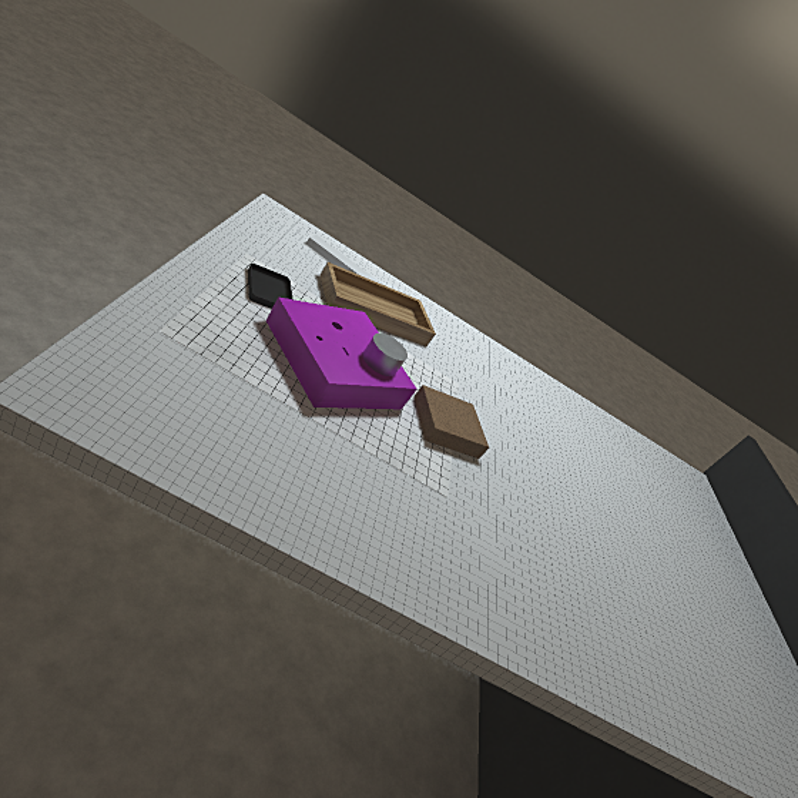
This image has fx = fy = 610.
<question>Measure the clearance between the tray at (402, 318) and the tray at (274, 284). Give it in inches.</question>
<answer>2.7</answer>
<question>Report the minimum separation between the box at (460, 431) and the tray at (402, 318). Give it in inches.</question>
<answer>6.3</answer>
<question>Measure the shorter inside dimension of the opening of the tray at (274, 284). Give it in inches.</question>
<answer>2.4</answer>
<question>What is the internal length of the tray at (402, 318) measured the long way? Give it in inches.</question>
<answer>7.0</answer>
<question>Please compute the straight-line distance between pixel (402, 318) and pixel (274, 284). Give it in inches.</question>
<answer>9.7</answer>
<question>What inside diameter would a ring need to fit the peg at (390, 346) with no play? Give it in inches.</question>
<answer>2.1</answer>
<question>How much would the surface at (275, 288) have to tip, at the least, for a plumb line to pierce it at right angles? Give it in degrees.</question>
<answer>0</answer>
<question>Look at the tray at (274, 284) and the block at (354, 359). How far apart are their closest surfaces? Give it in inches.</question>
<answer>0.8</answer>
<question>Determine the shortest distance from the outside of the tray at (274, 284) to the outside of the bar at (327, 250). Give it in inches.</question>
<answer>6.7</answer>
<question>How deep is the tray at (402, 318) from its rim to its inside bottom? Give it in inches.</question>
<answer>0.8</answer>
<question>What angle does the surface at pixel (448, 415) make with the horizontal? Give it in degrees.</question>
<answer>0</answer>
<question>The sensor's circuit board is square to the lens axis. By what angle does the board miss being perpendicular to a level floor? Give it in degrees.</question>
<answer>30</answer>
